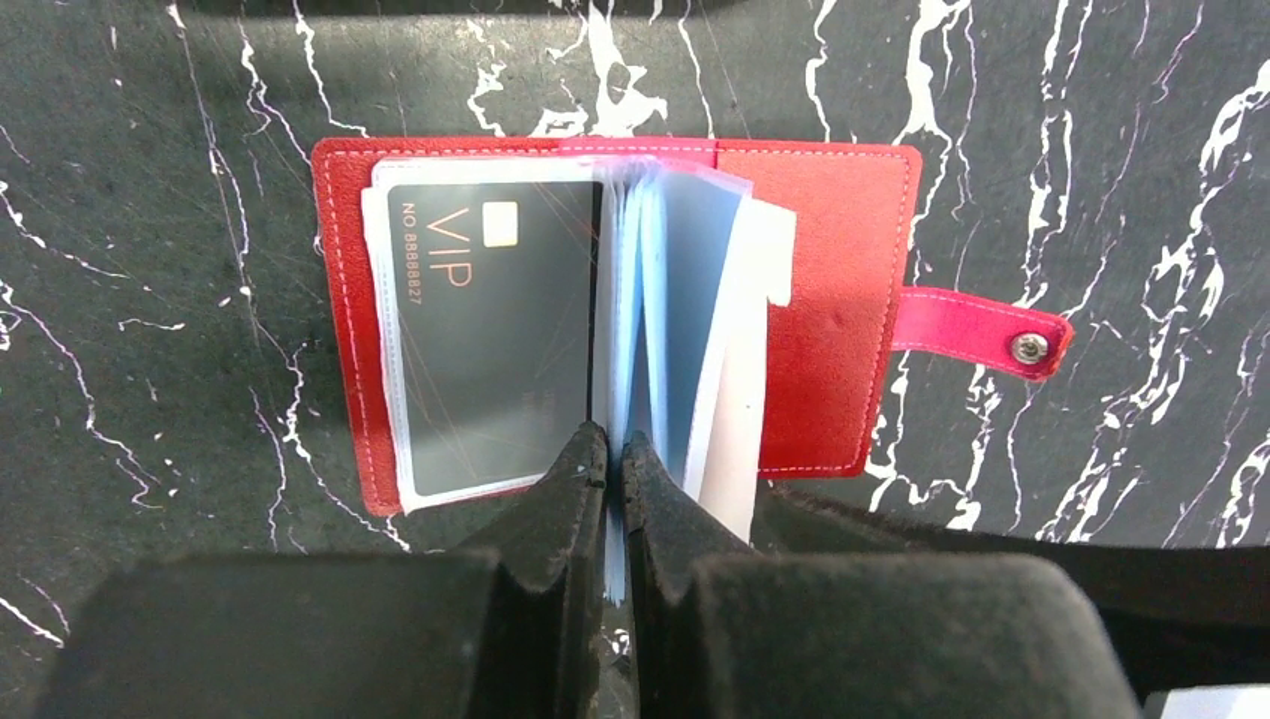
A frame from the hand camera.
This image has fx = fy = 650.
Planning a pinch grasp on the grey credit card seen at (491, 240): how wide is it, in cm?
Approx. 5.1 cm.

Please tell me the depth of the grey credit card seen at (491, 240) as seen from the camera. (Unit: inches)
Approx. 6.4 in.

